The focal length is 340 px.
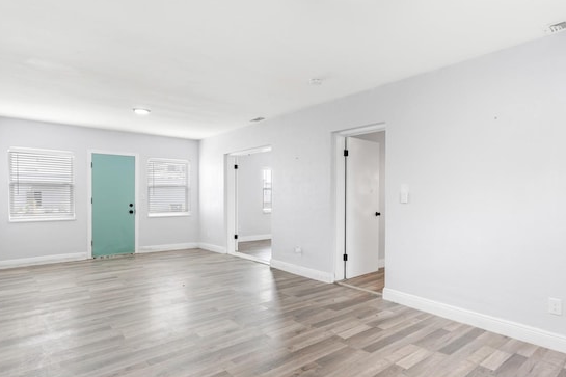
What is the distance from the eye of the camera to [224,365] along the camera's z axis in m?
2.56

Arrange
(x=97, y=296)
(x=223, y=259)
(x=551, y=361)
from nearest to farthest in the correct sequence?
(x=551, y=361), (x=97, y=296), (x=223, y=259)

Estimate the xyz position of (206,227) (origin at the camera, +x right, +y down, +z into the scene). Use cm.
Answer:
(-178, 92, 811)

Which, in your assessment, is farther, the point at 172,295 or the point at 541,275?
the point at 172,295

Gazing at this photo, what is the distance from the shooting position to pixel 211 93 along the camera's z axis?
4.61m

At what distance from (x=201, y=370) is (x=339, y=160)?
10.9ft

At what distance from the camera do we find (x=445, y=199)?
3494 mm

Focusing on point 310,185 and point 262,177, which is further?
point 262,177

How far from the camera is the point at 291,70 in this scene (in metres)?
3.69

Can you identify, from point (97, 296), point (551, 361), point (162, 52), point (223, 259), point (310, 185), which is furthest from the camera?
point (223, 259)

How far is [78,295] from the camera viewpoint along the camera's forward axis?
4440mm

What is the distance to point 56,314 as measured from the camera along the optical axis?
3.76 meters

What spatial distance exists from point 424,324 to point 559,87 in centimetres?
240

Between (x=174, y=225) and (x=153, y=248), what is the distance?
2.23 ft

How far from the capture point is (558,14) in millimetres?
2429

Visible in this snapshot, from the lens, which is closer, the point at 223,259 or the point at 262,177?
the point at 223,259

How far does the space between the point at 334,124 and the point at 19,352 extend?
4140 mm

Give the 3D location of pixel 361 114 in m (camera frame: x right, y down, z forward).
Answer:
(1.04, -0.97, 4.46)

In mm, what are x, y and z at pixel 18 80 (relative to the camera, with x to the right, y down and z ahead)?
(-3052, -1248, 4148)

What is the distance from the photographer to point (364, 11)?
249 cm

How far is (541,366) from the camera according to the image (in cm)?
244

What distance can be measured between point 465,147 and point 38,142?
7021mm

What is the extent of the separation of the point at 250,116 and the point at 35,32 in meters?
3.34
